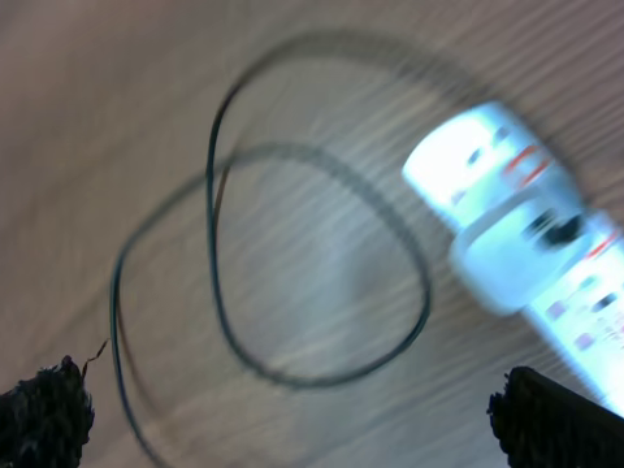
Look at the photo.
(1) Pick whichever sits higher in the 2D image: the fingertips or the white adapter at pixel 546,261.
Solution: The white adapter at pixel 546,261.
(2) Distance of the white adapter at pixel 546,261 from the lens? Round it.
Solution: 8 inches.
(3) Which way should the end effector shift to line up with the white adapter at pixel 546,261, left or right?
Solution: Right.
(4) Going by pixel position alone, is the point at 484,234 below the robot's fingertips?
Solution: No.
